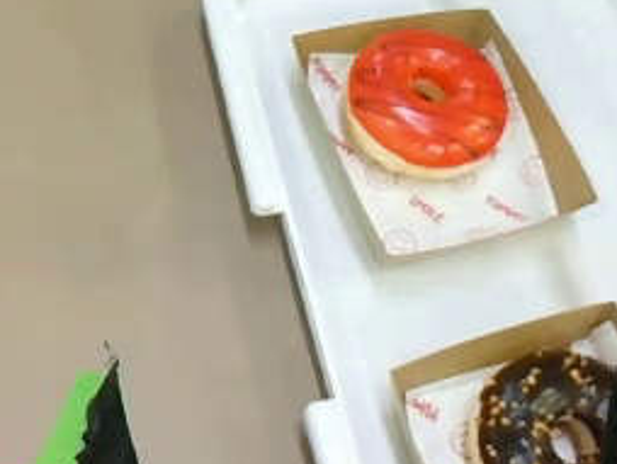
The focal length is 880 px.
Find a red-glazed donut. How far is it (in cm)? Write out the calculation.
Location: (426, 103)
Endpoints: (347, 85), (503, 123)
Size in pixels = sqrt((503 - 347)**2 + (123 - 85)**2) = 161 px
Real size ~ 8.7 cm
Distance = focal length * real size / size in pixels = 880 * 8.7 / 161 = 47.6 cm
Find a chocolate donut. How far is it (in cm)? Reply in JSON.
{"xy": [545, 394], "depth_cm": 39.0}
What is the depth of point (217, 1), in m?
0.493
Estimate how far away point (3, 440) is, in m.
0.360
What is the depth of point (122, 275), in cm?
41.8
